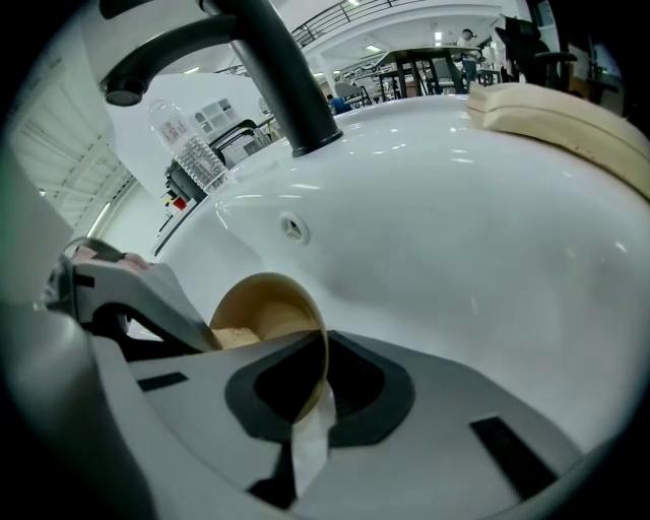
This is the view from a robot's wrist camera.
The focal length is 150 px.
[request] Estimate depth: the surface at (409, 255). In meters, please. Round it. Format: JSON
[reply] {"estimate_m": 0.07}
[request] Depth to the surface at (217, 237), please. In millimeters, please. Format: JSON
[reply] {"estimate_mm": 191}
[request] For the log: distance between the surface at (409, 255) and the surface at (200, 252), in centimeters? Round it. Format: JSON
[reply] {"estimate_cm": 25}
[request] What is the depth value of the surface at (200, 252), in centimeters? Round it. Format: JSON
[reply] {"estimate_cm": 19}
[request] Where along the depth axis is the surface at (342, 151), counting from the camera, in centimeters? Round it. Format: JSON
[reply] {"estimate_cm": 8}
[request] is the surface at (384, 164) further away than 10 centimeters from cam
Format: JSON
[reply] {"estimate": false}
